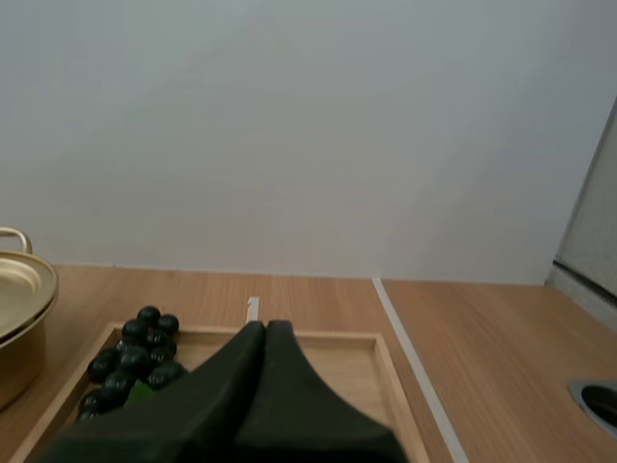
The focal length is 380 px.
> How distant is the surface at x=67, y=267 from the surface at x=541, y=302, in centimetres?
63.2 cm
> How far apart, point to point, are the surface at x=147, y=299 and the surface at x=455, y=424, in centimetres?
34.3 cm
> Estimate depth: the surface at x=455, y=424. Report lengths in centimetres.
30.7 cm
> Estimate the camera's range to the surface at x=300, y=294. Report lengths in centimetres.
47.2 cm
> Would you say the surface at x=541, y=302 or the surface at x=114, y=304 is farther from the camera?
the surface at x=541, y=302
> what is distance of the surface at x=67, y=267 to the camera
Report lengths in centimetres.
47.6 cm
